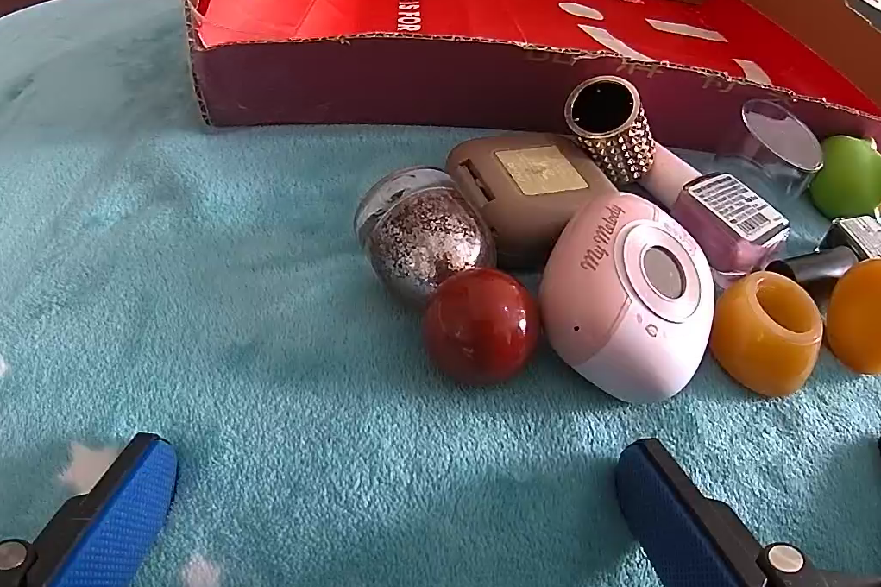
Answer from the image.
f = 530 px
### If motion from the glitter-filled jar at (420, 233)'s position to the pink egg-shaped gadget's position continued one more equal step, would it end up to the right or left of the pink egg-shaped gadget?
Right.

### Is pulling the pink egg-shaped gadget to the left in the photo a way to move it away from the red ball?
No.

